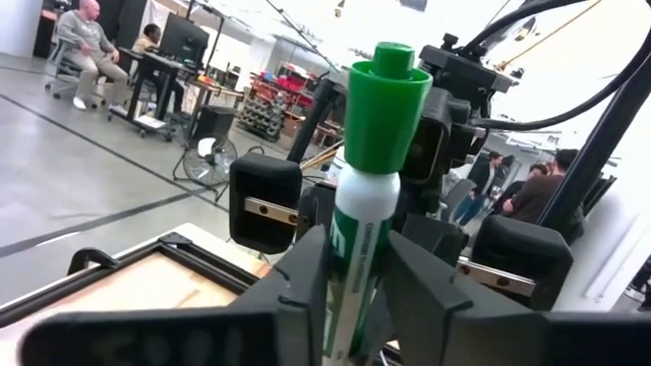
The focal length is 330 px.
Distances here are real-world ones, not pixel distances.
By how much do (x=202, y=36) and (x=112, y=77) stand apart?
3.947 feet

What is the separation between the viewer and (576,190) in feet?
1.856

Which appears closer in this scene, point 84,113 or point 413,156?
point 413,156

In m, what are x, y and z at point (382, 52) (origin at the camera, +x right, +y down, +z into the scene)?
(0.012, -0.028, 0.070)

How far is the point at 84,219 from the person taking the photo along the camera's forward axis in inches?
83.97

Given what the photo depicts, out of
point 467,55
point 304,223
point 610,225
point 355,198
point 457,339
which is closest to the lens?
point 457,339

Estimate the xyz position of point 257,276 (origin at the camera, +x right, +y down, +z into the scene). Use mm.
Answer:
(-179, 229, 836)

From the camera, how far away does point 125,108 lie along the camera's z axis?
13.377 ft

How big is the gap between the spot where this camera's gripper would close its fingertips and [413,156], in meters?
0.088

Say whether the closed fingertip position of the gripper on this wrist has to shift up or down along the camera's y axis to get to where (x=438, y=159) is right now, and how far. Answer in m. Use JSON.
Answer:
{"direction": "up", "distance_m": 0.034}

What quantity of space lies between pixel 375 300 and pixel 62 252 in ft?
7.417

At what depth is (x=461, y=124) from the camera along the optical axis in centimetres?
17.8

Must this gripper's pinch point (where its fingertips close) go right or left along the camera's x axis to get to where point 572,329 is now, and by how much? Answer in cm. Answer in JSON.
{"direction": "right", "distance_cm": 1.7}

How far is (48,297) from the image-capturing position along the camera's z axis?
53.0cm

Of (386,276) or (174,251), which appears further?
(174,251)

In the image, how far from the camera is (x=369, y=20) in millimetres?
4283

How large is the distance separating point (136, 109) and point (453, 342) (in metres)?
4.662

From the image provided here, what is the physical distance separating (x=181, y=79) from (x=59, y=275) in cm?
299.7

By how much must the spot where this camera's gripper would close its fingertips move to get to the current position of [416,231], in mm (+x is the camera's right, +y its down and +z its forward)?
(33, 3, 51)

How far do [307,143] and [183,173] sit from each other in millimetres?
2647

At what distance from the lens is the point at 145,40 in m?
3.970

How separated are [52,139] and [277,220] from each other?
12.133 feet

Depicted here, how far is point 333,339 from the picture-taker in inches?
4.26

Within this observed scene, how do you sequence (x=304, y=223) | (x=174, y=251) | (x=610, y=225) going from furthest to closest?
1. (x=610, y=225)
2. (x=174, y=251)
3. (x=304, y=223)

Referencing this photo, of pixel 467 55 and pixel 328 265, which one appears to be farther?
pixel 467 55

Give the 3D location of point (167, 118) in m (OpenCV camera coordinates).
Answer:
(-2.038, -0.855, 4.146)

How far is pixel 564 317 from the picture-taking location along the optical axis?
0.036 metres
